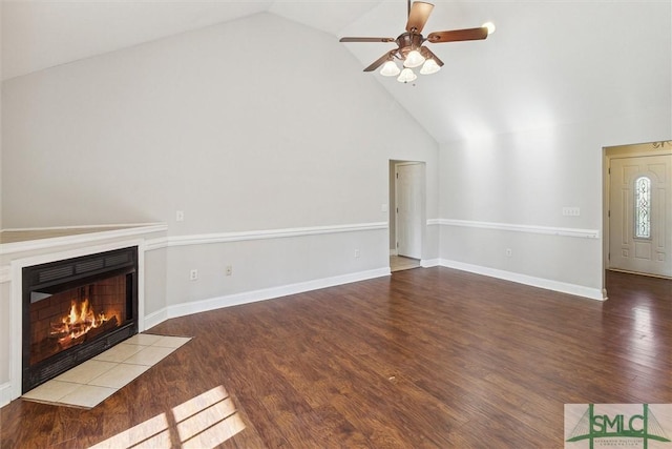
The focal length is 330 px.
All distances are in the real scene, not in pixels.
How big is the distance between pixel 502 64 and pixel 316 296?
3975mm

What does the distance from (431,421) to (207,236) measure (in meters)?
3.12

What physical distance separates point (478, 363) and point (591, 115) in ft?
12.2

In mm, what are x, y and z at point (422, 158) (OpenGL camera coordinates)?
(1678, 1281, -6367)

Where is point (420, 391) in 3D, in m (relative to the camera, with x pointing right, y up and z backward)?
(0.60, -1.19, -2.35)

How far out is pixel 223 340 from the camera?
3.25 meters

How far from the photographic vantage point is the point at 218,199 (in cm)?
409

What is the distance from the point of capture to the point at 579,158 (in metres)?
4.56

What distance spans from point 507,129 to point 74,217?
5978 mm

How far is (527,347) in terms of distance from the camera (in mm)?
3043

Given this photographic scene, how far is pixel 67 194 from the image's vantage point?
10.6 feet

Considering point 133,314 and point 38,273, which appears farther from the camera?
point 133,314

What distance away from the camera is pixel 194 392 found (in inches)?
93.0

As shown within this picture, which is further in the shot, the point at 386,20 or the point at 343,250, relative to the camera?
the point at 343,250

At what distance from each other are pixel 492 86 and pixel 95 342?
220 inches

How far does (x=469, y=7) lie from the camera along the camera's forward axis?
372cm

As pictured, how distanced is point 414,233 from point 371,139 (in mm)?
2446

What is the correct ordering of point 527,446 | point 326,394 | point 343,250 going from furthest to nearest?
1. point 343,250
2. point 326,394
3. point 527,446

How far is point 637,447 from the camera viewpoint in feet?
5.94

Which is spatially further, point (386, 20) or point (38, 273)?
point (386, 20)

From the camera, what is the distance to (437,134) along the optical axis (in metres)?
6.34

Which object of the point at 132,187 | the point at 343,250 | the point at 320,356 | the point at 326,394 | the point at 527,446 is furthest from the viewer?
the point at 343,250

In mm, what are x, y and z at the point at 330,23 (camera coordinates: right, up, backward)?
(-82, 2862, -4691)
